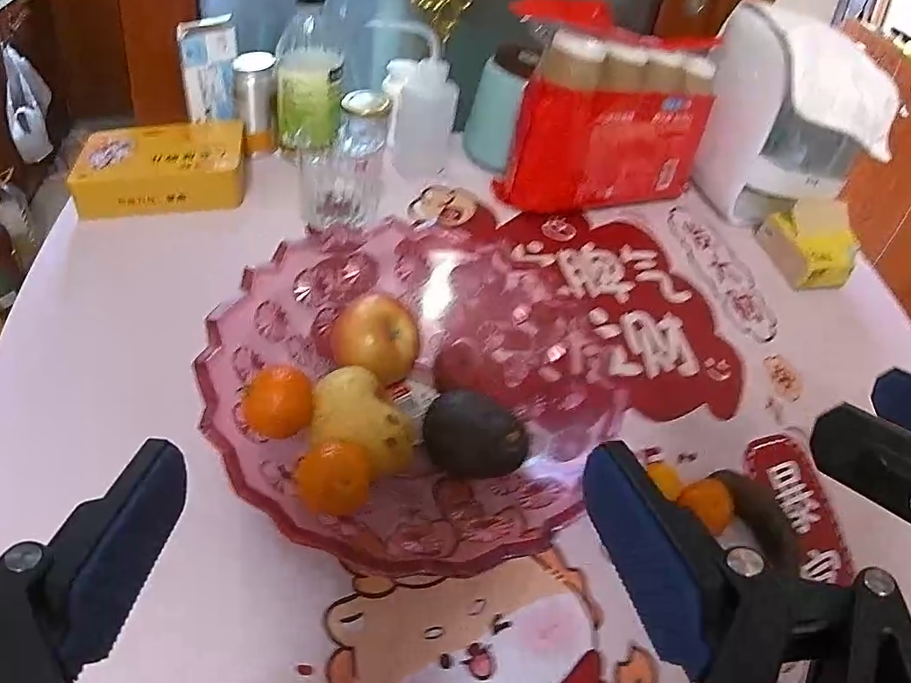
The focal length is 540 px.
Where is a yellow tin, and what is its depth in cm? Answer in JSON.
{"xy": [159, 167], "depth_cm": 49.0}
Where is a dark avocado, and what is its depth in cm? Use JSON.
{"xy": [476, 435], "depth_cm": 30.0}
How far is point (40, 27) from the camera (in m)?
1.47
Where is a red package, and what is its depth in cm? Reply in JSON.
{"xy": [606, 137], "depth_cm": 51.0}
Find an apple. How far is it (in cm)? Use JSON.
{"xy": [375, 331], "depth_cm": 35.5}
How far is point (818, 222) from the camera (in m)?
0.52
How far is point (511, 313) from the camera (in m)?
0.41
